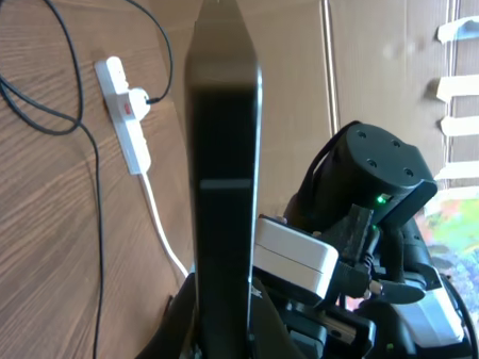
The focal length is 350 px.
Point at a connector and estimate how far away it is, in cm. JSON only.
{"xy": [125, 99], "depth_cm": 56.7}
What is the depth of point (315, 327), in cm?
19.6
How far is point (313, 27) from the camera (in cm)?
88.4
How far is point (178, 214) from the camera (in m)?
0.88
